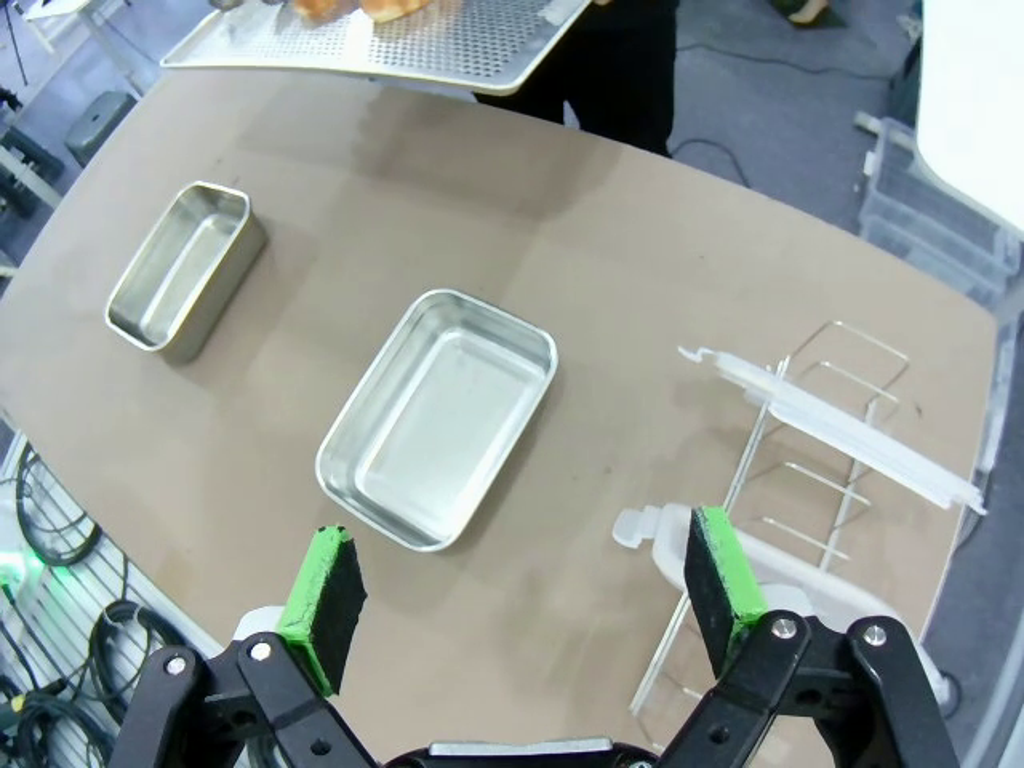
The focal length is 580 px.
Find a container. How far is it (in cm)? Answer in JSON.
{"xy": [413, 452], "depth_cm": 46.9}
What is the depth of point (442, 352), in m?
0.492
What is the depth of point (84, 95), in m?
2.016
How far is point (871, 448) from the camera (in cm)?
26.2
